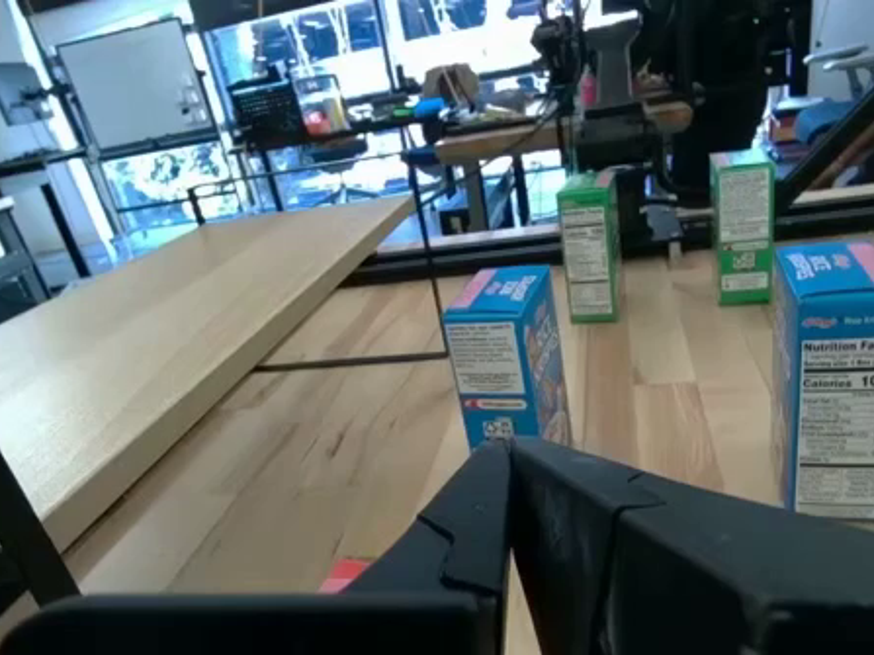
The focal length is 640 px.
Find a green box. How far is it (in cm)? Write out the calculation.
Location: (742, 169)
Edges: (742, 151), (742, 302)
Span in pixels = 302 - 151 = 151 px
True span ≈ 12.6 cm
Depth = focal length × true span / span in pixels = 640 × 12.6 / 151 = 53.4 cm
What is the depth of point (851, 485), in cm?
29.7
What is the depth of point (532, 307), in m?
0.33
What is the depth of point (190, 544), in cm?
39.6
